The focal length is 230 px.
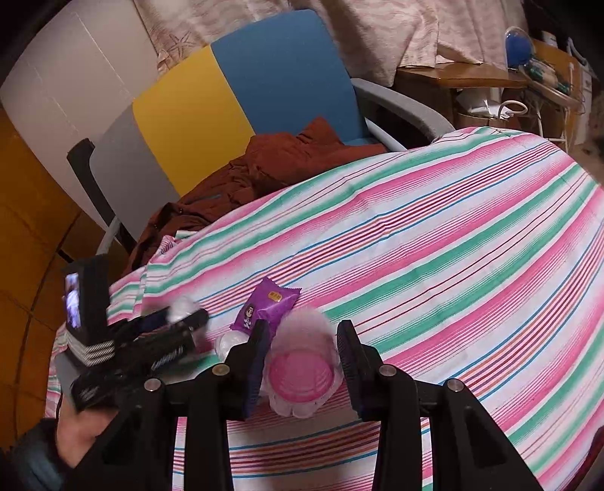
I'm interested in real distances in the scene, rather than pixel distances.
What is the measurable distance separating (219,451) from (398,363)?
157 mm

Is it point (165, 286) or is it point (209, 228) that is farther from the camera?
point (209, 228)

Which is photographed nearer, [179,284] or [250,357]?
[250,357]

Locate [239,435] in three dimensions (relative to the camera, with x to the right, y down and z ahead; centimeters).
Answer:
(-5.7, 15.7, 16.5)

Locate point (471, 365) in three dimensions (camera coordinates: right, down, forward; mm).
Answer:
(134, 79, 134)

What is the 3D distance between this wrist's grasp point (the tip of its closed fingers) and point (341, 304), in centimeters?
8.6

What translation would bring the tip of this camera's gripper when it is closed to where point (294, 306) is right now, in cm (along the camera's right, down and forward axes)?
(-0.7, 0.4, 9.4)

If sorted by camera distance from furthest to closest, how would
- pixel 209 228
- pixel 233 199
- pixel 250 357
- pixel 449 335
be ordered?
1. pixel 233 199
2. pixel 209 228
3. pixel 449 335
4. pixel 250 357

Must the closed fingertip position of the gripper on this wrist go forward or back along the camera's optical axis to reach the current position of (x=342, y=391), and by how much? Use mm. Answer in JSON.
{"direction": "forward", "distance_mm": 35}

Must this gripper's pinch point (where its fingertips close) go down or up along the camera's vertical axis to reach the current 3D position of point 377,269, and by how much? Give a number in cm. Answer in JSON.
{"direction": "up", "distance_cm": 3.2}

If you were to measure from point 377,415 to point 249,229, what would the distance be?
282 mm

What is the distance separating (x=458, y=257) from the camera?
0.610ft

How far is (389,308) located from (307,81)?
2.439ft

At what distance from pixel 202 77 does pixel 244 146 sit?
310 millimetres

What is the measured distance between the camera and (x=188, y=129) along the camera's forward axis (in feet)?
2.095

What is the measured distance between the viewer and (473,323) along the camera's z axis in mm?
150

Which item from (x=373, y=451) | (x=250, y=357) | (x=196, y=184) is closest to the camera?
(x=250, y=357)

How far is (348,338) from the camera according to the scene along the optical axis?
9.9 centimetres

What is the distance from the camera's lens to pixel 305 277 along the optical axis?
0.237m

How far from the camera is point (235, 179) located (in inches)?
23.30

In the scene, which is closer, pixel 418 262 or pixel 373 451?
pixel 373 451

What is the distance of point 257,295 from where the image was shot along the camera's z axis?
216mm

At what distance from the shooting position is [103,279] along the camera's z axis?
0.124 m

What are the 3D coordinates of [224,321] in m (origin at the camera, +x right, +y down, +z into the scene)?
(-0.085, 0.063, 0.244)

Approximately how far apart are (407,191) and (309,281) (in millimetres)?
158

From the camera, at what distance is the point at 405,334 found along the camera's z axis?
0.172m

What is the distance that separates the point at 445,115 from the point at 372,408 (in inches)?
32.95
